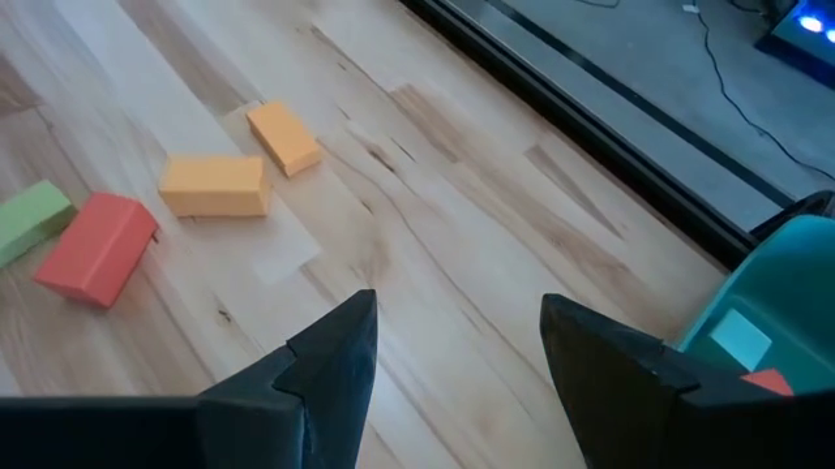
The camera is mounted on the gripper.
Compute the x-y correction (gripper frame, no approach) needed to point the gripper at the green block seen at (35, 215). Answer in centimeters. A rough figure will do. Left: 25 centimetres; down: 2 centimetres
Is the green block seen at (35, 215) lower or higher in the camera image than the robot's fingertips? Higher
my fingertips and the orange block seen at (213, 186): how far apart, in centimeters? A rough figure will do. Around 22 centimetres
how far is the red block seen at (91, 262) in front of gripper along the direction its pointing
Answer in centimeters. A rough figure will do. Around 12 centimetres
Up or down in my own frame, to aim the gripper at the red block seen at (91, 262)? Down
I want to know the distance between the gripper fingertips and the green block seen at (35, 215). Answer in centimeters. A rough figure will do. Around 29 centimetres
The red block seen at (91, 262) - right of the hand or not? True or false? False
